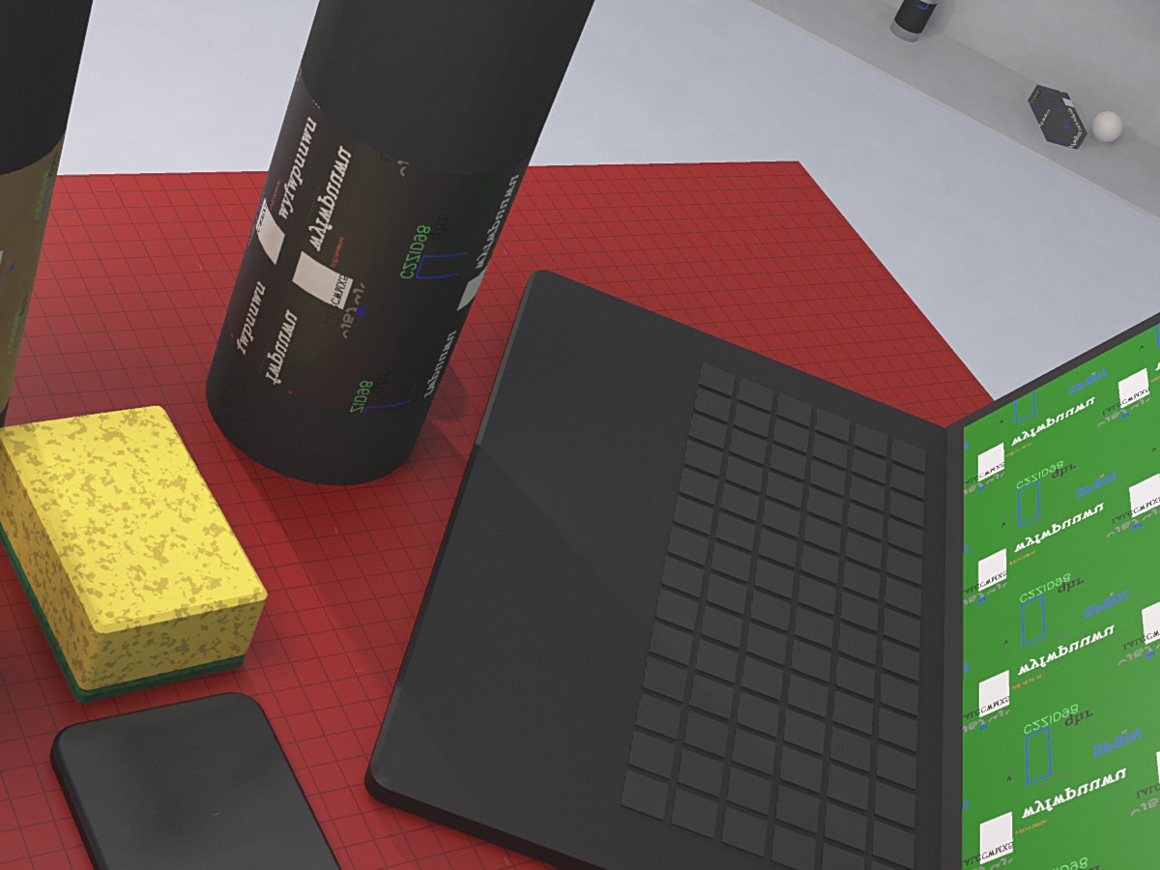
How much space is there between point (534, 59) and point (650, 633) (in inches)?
8.98

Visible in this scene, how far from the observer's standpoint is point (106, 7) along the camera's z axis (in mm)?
2085

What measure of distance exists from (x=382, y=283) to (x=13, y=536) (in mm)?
155

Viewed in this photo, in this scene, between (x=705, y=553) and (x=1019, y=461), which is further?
(x=1019, y=461)

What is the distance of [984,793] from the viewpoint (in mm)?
703

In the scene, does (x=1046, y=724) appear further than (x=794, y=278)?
No

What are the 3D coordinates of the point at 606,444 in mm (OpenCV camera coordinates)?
(11, 4, 800)

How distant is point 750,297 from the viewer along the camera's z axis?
0.94 m

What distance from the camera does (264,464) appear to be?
737 mm

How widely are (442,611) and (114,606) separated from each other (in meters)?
0.13

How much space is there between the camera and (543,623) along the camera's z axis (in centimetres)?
71.2

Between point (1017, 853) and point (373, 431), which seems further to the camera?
point (373, 431)

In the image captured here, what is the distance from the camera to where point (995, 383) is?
7.079 ft

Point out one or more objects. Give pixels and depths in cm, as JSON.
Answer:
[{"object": "sponge", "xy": [124, 552], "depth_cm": 63.0}]

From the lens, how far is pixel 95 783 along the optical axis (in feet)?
1.96

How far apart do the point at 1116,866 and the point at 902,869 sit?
0.08 meters

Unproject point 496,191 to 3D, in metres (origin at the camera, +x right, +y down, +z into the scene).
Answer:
(-0.029, -0.085, 0.666)

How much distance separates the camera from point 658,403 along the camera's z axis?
0.83 metres
